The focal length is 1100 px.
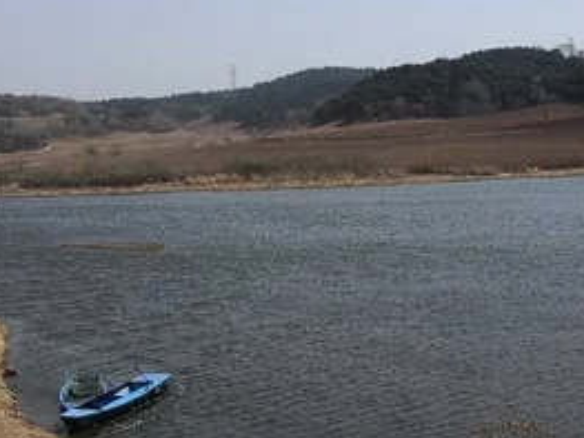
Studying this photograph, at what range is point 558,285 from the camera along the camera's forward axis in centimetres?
2952

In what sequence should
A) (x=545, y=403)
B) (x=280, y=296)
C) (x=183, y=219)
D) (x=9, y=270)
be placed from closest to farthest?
(x=545, y=403) → (x=280, y=296) → (x=9, y=270) → (x=183, y=219)

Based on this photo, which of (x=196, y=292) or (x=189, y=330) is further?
(x=196, y=292)

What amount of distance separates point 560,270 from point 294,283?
7.86m

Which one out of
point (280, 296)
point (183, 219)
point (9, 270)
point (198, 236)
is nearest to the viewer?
point (280, 296)

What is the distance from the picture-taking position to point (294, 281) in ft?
109

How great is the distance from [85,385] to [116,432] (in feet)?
6.25

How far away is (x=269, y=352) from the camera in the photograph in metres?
22.2

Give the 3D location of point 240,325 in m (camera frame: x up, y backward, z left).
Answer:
(-2.49, -25.62, 1.20)

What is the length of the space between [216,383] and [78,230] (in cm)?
3787

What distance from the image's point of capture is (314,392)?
729 inches

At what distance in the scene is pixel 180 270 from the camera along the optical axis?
3705cm

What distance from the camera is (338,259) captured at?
38.4 meters

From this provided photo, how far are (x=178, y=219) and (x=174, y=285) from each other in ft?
93.7

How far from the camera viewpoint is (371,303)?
91.9 ft

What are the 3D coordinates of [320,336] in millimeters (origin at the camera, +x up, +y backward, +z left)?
(-2528, -23638, -614)

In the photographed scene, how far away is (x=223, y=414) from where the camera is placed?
682 inches

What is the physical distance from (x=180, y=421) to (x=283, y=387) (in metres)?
2.51

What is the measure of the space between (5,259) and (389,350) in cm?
2499

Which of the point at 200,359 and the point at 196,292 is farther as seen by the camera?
the point at 196,292

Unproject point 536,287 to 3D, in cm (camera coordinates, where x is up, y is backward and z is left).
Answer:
(-182, -2929, -646)

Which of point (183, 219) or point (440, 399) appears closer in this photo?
point (440, 399)

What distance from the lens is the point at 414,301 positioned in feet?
91.7
